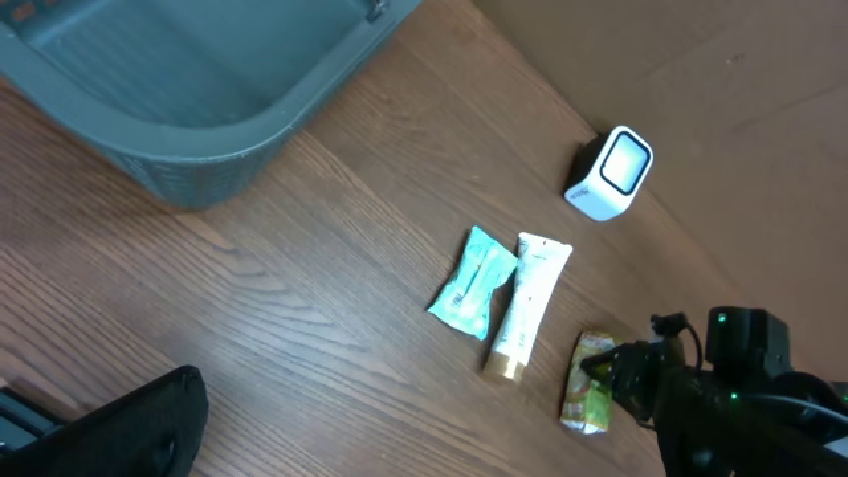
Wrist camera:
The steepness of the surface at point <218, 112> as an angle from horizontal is 0°.
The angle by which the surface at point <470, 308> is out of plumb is 79°.
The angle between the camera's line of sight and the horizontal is 62°.
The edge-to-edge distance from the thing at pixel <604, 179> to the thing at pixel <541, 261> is 8.9 centimeters.
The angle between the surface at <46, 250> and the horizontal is 0°.
